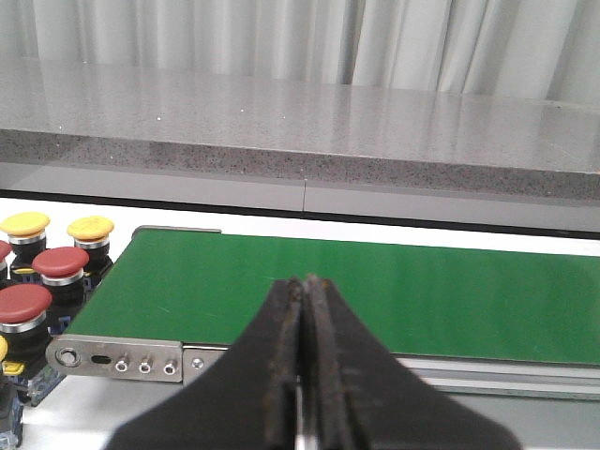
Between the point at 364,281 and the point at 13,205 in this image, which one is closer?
the point at 364,281

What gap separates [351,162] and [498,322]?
0.305m

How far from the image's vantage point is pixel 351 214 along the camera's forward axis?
0.634 metres

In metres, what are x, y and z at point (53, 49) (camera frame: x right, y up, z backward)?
(-0.545, 0.342, -1.024)

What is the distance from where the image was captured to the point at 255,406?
63mm

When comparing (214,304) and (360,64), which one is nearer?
(214,304)

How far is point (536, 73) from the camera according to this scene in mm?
1160

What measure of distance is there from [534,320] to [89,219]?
373 mm

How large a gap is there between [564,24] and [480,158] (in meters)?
0.733

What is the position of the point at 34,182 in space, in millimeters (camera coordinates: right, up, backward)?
(-354, 29, -615)

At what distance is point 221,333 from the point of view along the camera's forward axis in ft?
0.970

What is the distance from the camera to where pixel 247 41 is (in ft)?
3.366

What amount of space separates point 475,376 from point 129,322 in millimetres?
223

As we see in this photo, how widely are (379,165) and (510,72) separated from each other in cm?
77.4

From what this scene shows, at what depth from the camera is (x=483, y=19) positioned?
1.100 m

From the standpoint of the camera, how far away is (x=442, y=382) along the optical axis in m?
0.294

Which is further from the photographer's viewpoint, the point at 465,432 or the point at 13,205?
the point at 13,205

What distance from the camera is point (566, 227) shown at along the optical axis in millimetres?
635

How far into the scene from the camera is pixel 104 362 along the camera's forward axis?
0.927 ft

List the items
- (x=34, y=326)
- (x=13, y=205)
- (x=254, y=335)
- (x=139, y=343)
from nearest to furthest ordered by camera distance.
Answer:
1. (x=254, y=335)
2. (x=139, y=343)
3. (x=34, y=326)
4. (x=13, y=205)

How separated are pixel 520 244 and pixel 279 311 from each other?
0.583 m

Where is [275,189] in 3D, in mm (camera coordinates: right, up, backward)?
(-35, 19, -615)

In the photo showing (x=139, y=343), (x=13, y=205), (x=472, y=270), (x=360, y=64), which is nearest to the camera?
(x=139, y=343)
